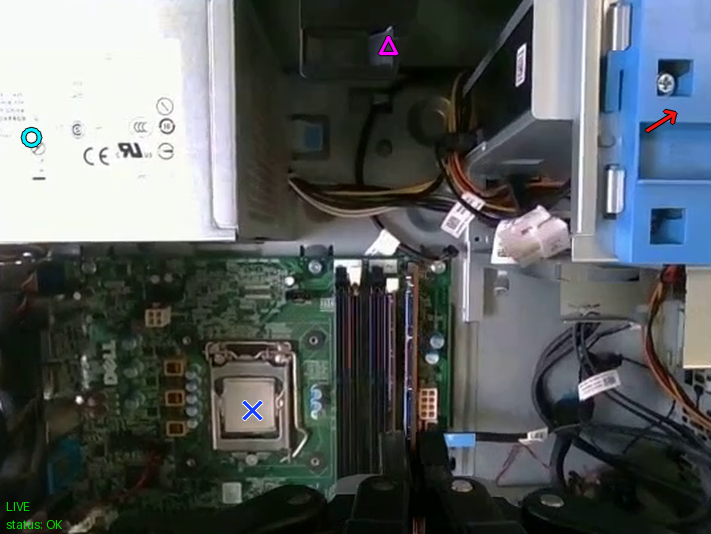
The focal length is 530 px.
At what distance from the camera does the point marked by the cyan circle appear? ~16.4 cm
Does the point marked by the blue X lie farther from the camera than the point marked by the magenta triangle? yes
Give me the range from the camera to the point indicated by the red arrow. ~15.1 cm
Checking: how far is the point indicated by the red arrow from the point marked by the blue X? ~25.5 cm
